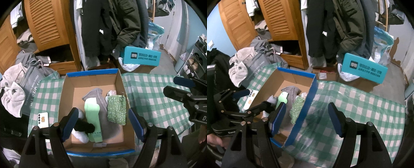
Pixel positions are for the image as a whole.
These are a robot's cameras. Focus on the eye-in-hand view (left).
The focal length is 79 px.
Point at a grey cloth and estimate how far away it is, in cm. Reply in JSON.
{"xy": [95, 92], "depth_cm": 31.8}
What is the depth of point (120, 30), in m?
0.492
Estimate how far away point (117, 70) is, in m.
0.317
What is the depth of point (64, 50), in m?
0.952
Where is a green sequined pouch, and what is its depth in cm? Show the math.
Location: (117, 109)
Opposite edges: (116, 94), (117, 124)
Size in pixels = √((117 - 116)² + (124 - 94)²) = 30 px
True size ≈ 10.5 cm
Distance = focal length · true size / size in pixels = 79 · 10.5 / 30 = 27.6 cm
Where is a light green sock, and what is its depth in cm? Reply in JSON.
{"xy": [92, 111], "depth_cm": 28.0}
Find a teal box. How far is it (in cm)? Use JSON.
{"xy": [140, 57], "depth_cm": 52.4}
